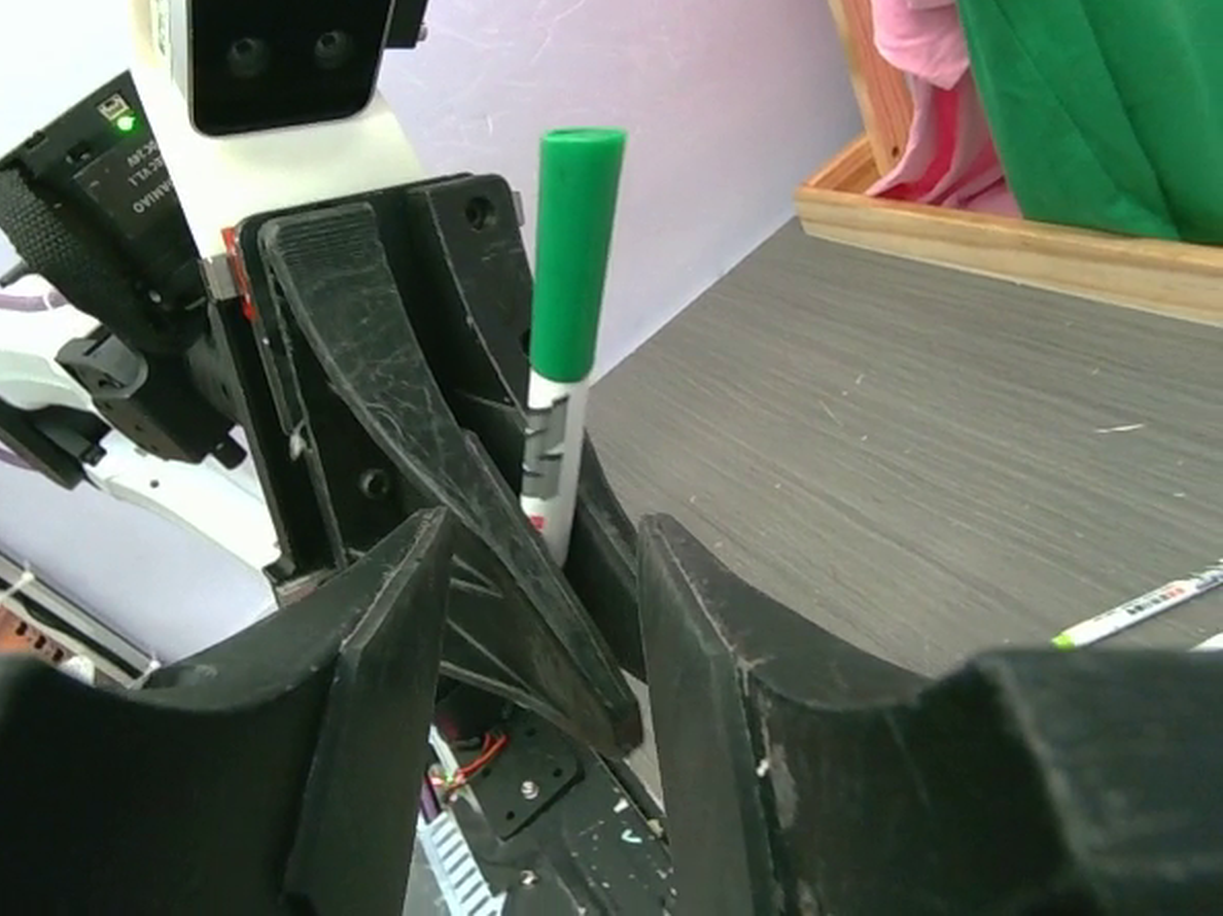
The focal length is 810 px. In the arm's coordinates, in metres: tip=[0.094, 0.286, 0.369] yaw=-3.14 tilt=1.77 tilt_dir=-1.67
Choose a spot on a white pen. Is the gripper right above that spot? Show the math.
White pen: pixel (1178, 591)
Spot straight below the gripper: (568, 562)
Gap right in the image: about 0.182 m
Gap up in the image: about 0.175 m, after correcting for the viewing angle (in raw pixels, the point is below the landing spot)
Image right, in the arm's axes = (cos(yaw), sin(yaw)) = (cos(-3.14), sin(-3.14)) = (-1.000, -0.002)
Image up, in the arm's axes = (-sin(yaw), cos(yaw)) = (0.002, -1.000)
Move = gap right * image right + gap up * image up = 0.182 * (-1.000, -0.002) + 0.175 * (0.002, -1.000) = (-0.182, -0.175) m
Target = tip + move = (0.094, 0.286) + (-0.182, -0.175) = (-0.088, 0.111) m
Distance to move = sqrt((-0.182)^2 + (-0.175)^2) = 0.252 m
Lined up (within 0.02 m)? 0.252 >= 0.02, so no
